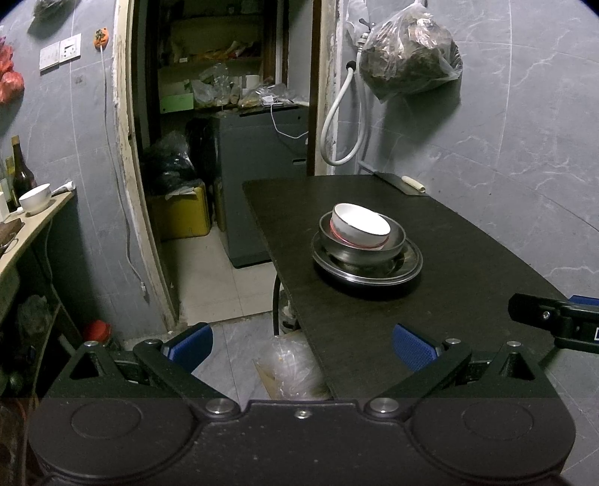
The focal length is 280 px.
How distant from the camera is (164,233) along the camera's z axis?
182.3 centimetres

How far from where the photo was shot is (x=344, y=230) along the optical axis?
0.377m

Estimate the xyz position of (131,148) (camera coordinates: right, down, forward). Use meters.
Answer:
(-0.599, -0.378, 0.784)

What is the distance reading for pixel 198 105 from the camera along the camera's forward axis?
1.730 metres

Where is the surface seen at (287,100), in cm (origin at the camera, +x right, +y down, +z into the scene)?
(-9.1, -86.1, 136.7)

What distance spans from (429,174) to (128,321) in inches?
53.19

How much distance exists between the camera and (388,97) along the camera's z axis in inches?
26.66

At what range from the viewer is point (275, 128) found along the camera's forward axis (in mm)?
1281

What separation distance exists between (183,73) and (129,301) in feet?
5.554

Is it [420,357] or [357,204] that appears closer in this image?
[420,357]

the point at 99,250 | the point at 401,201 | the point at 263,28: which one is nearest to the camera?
the point at 401,201

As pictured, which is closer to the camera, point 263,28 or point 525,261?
point 525,261

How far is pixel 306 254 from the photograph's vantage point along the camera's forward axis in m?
0.451

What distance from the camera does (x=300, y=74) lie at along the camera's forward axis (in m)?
1.482

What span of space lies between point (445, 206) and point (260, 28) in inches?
79.46

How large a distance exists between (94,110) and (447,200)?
1.131m

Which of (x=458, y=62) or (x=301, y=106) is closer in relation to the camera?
(x=458, y=62)

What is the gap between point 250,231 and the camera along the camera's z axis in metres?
1.559

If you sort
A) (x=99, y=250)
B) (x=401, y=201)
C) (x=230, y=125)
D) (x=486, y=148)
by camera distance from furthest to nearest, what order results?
(x=230, y=125) → (x=99, y=250) → (x=401, y=201) → (x=486, y=148)

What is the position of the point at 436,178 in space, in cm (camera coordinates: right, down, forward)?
(36.6, -21.9, 69.5)

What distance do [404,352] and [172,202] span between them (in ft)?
6.220

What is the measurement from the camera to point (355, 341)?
0.995 feet

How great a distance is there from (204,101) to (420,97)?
1654 mm
